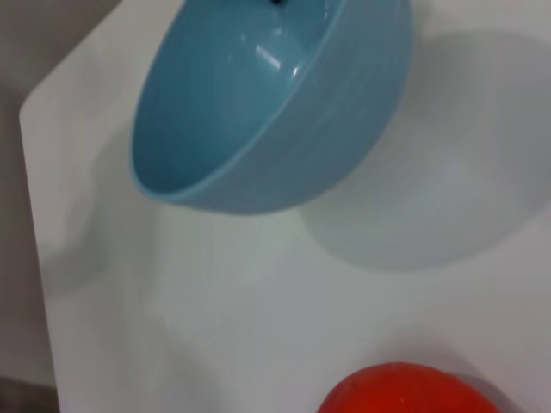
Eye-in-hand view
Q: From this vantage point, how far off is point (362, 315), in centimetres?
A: About 24.6 cm
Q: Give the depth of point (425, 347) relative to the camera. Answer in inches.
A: About 8.8 in
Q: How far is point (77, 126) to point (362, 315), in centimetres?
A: About 37.5 cm
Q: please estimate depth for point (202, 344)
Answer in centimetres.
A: About 29.5 cm
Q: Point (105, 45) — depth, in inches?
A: About 22.1 in
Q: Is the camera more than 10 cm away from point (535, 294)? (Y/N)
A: Y
